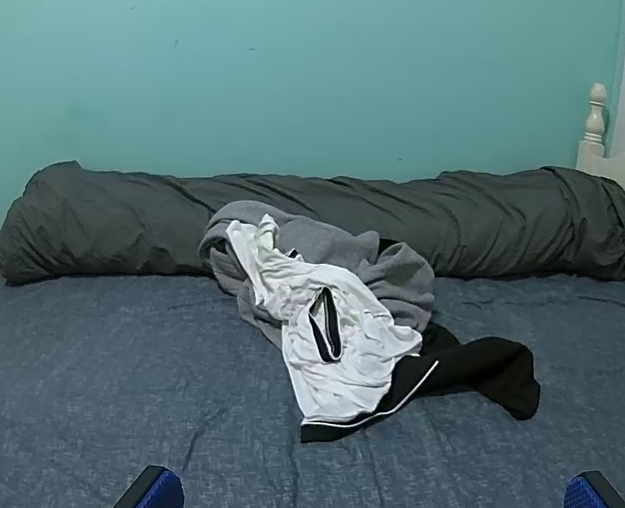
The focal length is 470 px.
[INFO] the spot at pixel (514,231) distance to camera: 106.2 centimetres
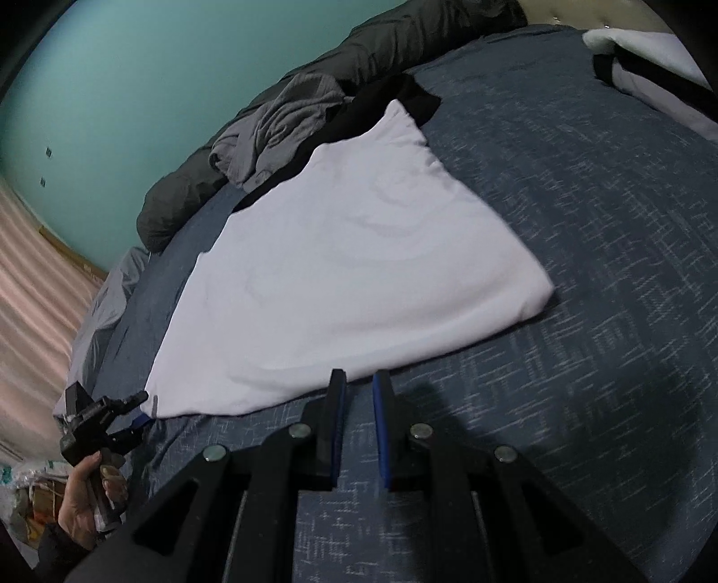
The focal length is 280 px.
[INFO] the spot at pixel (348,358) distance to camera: 16.1 centimetres
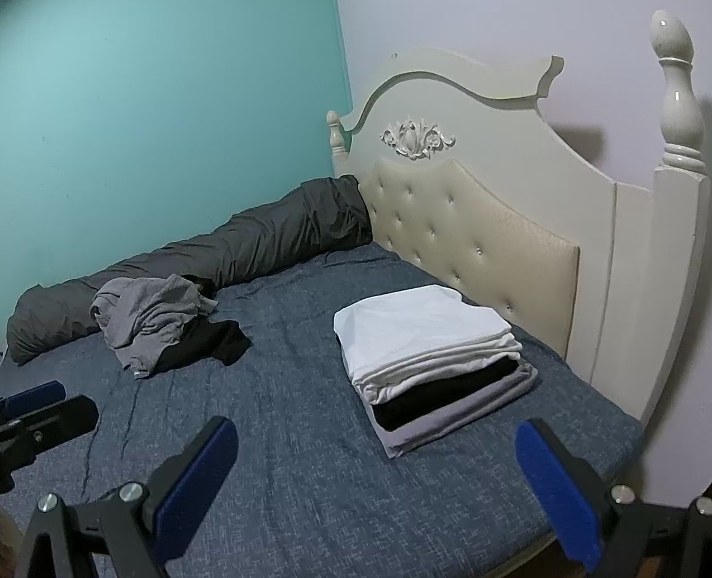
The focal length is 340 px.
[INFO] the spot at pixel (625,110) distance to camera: 33.8 centimetres
